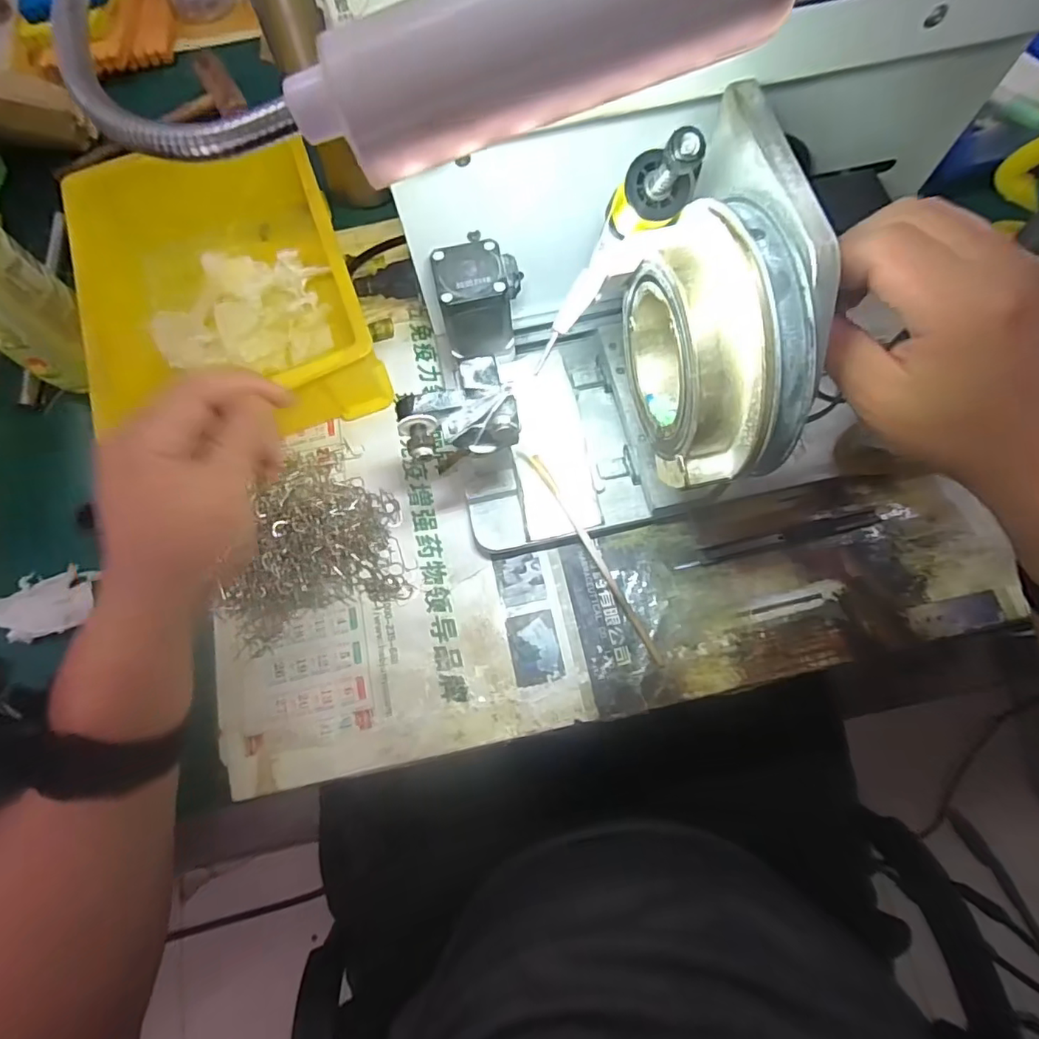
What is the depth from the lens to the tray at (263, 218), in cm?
40.8
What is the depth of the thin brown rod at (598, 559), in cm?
36.0
